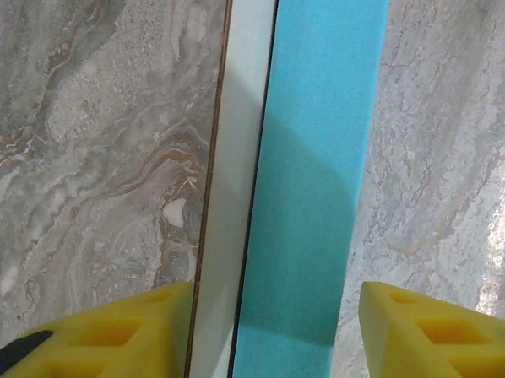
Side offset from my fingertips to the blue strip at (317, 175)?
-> Right 0.3in.
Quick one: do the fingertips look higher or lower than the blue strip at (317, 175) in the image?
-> Lower.
